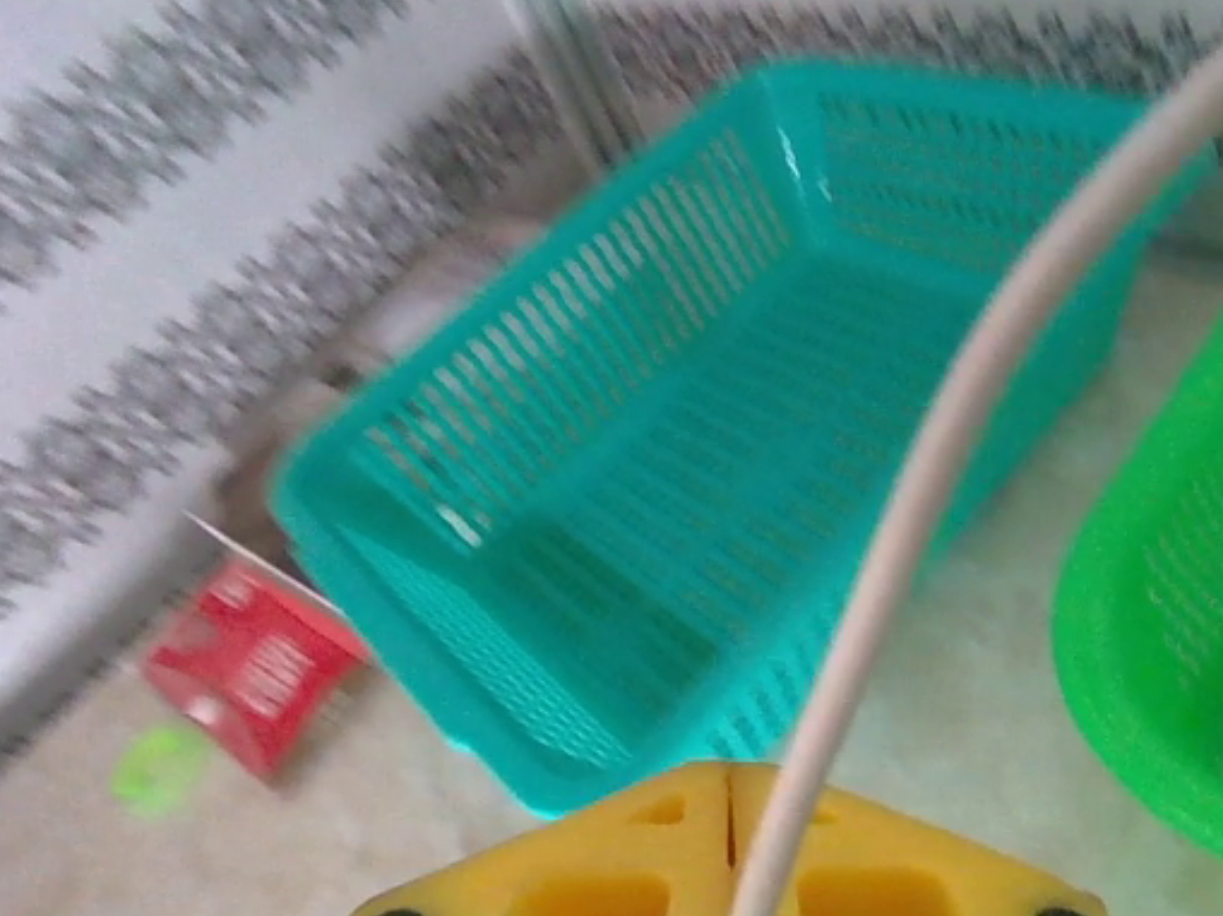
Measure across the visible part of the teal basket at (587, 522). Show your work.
Actual size ≈ 35.3 cm
Edges: (416, 698), (1118, 98)
Size in the image = √((1118 - 416)² + (698 - 98)²) = 923 px
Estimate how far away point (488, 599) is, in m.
0.456
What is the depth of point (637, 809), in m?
0.080
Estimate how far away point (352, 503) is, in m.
0.427
